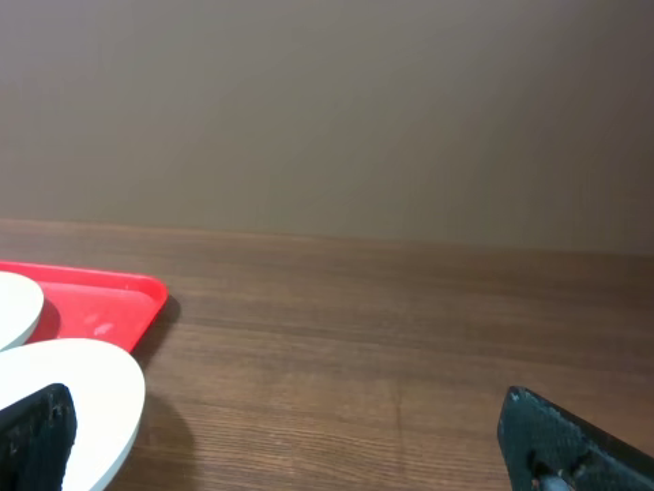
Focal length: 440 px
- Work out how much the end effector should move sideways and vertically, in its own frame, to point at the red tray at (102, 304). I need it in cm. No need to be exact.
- Move 19 cm to the left and 17 cm down.
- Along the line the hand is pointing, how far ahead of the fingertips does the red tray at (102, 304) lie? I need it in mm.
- I'd say 311 mm.
